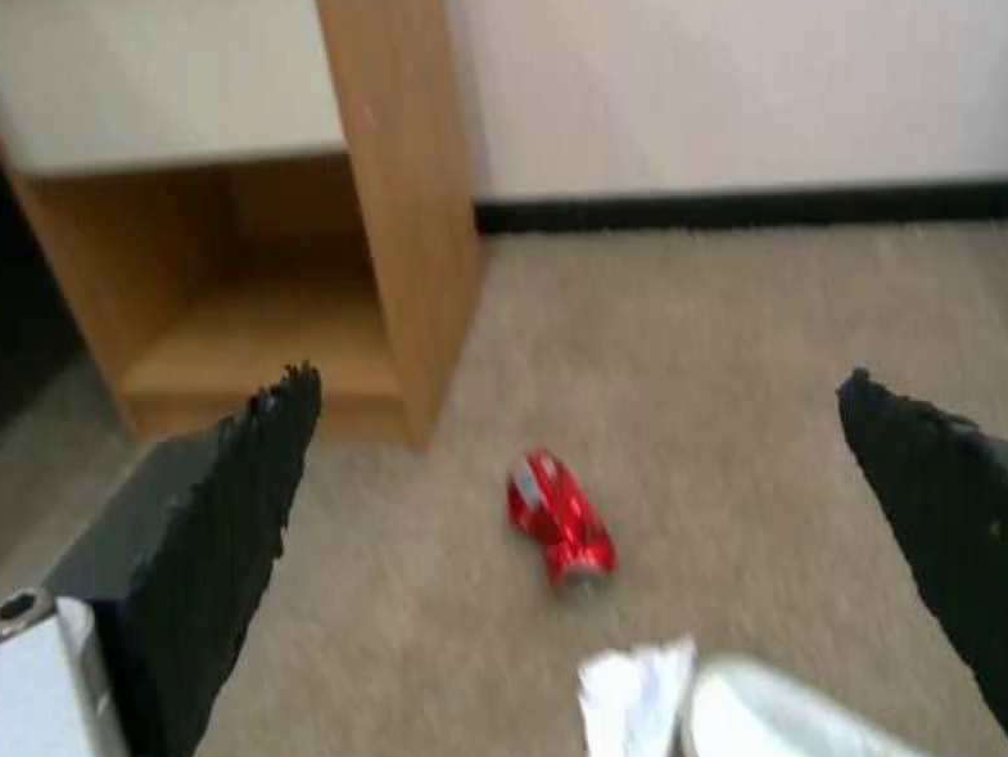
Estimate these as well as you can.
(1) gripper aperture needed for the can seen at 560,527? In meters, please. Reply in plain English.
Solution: The can seen at 560,527: about 0.060 metres.
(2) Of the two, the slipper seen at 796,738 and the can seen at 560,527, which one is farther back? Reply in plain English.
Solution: The can lies farther out.
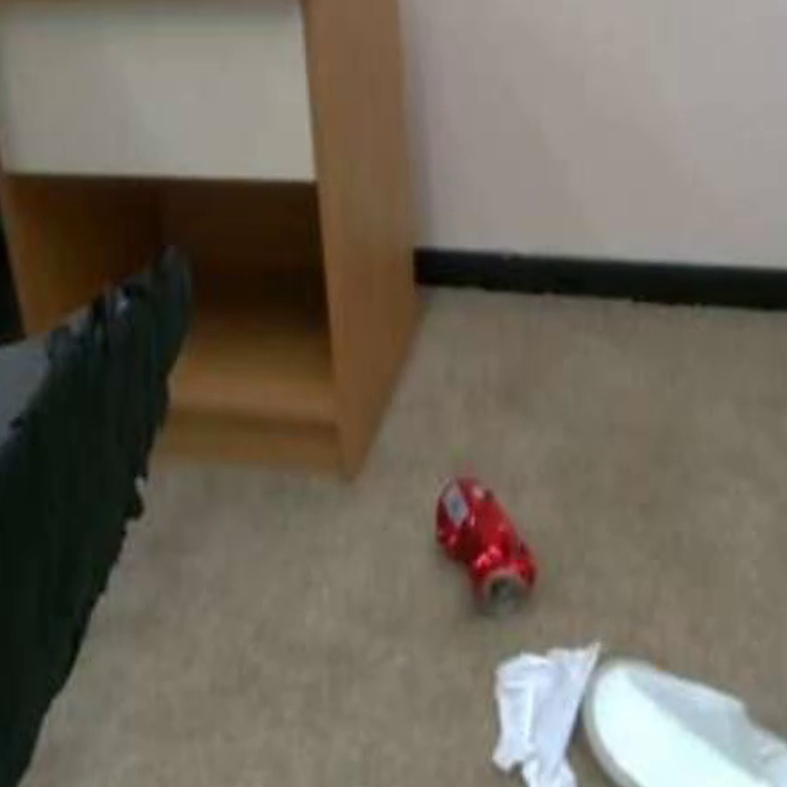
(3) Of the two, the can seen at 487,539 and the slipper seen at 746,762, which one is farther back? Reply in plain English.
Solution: The can lies farther out.
